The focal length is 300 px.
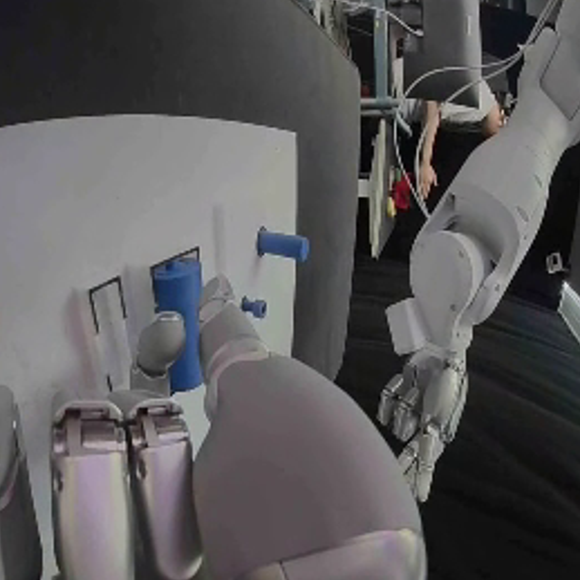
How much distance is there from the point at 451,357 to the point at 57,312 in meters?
0.391

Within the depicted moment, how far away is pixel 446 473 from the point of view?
37.90 inches

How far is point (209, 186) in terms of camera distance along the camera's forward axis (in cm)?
20.4

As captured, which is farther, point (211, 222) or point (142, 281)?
point (211, 222)

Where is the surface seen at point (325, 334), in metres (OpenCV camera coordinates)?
(0.071, 0.069, 0.599)

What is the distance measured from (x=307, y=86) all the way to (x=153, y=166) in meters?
0.279

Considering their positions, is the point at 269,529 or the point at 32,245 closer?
the point at 269,529

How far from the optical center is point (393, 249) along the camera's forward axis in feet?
8.741

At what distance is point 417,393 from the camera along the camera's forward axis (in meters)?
0.388

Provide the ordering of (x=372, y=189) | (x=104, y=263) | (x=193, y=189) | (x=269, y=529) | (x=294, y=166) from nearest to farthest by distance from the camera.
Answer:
(x=269, y=529) < (x=104, y=263) < (x=193, y=189) < (x=294, y=166) < (x=372, y=189)

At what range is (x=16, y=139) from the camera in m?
0.085

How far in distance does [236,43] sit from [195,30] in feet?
0.169

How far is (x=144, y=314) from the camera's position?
159mm

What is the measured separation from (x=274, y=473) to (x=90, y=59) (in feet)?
0.535

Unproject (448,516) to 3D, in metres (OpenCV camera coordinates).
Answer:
(0.557, 0.544, 0.829)

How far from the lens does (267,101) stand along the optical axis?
279 mm

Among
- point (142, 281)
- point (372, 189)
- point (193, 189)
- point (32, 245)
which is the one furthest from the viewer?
point (372, 189)

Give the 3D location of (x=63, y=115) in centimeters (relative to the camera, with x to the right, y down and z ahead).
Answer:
(-9.6, -7.0, 10.5)

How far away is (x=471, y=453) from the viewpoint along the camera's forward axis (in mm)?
1043

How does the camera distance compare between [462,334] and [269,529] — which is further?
[462,334]

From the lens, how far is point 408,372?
0.398m

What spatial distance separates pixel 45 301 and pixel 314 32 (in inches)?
16.78

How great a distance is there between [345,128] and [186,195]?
0.453m
